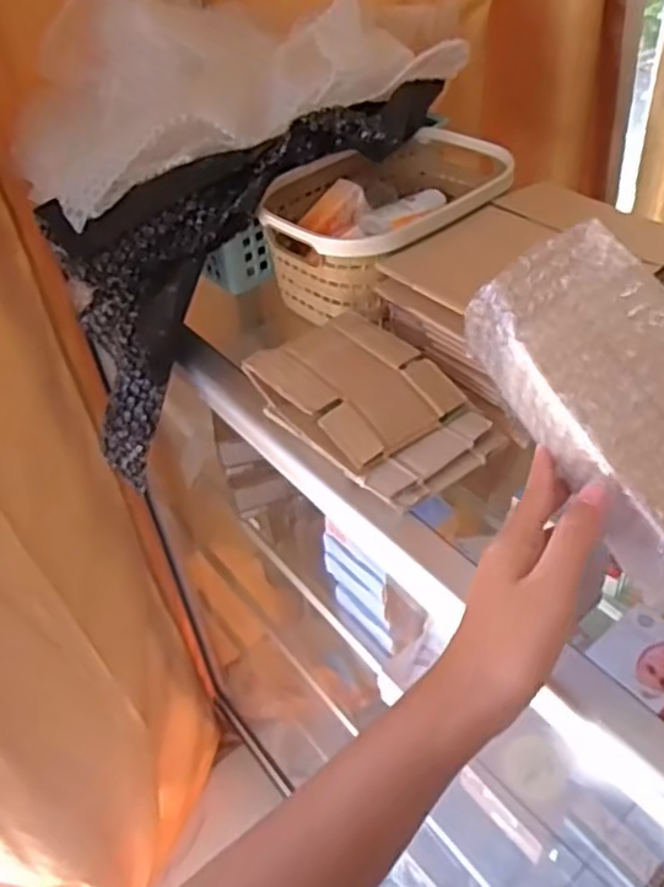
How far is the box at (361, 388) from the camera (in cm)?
55.2
